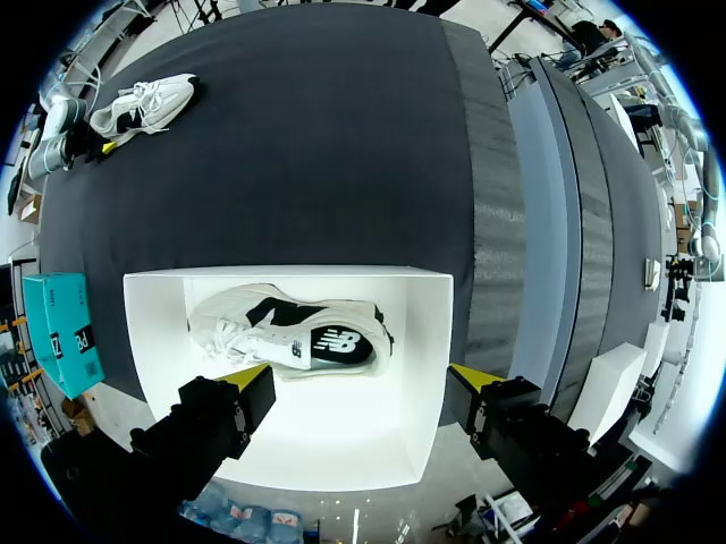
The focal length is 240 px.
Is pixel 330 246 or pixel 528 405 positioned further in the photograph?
pixel 330 246

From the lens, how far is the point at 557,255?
445 mm

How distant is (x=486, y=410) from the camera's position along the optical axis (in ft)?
0.213

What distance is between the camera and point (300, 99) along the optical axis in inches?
12.26

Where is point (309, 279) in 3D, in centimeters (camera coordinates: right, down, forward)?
(-7.5, 0.2, 34.2)

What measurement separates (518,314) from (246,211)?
20.40 inches

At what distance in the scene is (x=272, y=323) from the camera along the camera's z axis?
265 mm

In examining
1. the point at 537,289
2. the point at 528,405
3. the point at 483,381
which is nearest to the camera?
the point at 528,405

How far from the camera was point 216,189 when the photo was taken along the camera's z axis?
1.028ft

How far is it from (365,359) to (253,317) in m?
0.157

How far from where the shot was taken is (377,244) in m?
0.348

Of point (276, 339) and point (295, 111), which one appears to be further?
point (295, 111)

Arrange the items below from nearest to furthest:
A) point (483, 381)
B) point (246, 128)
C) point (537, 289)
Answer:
point (483, 381), point (246, 128), point (537, 289)

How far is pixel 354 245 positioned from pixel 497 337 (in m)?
0.316

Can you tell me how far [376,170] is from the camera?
338mm

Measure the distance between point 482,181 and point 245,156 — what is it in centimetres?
39.9

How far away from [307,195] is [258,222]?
0.085 meters

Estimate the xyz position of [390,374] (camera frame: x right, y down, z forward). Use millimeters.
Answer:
(49, 159, 370)

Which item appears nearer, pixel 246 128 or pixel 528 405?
pixel 528 405

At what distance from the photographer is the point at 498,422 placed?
56 mm

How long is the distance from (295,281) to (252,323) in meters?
0.095

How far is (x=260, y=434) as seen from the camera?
345mm

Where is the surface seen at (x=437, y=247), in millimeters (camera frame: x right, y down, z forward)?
(118, -47, 359)
